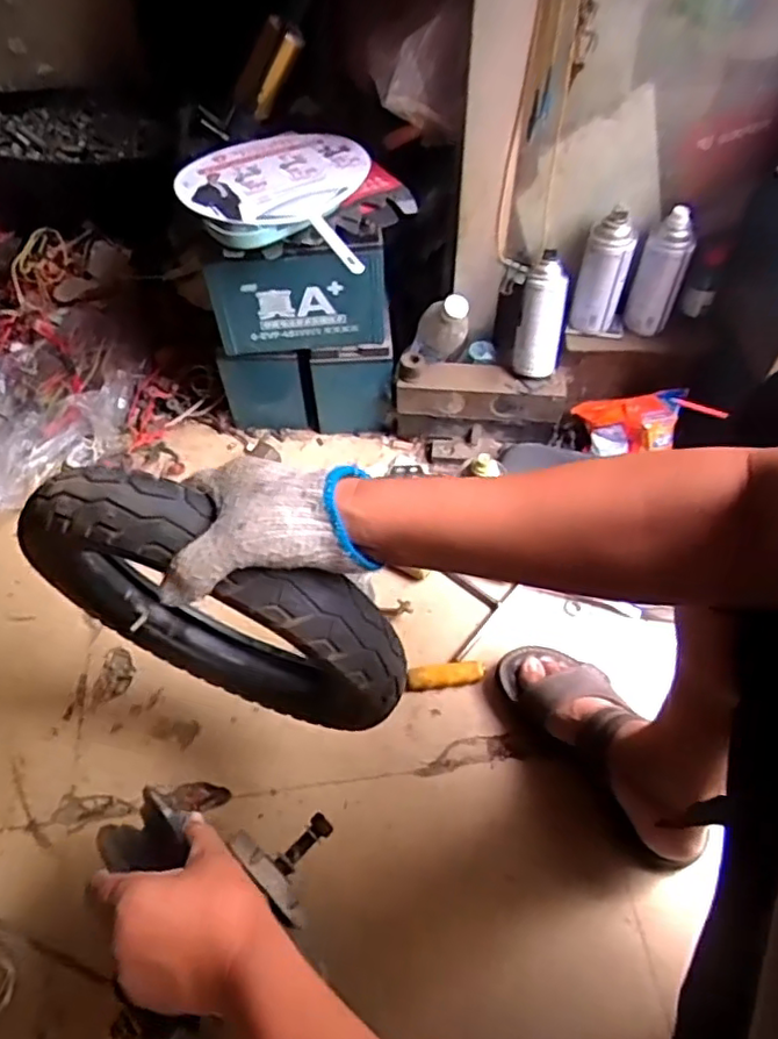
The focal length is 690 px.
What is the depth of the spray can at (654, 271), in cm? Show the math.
Edge pixels: (684, 205), (637, 336)
True size ~ 18.6 cm
Size in pixels = sqrt((684 - 637)**2 + (336 - 205)**2) = 139 px
Distance from the camera = focal length * true size / size in pixels = 690 * 18.6 / 139 = 92.3 cm
